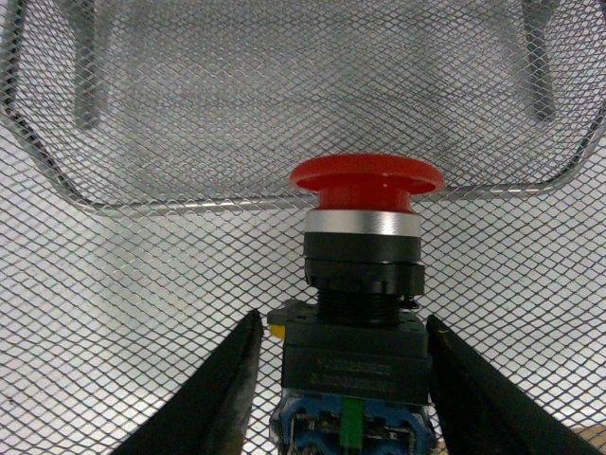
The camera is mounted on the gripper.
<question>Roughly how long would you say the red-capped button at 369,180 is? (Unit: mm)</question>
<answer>~42 millimetres.</answer>
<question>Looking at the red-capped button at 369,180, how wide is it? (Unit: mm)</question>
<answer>~14 millimetres.</answer>
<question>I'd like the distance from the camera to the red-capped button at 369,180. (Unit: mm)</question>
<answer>~96 millimetres.</answer>
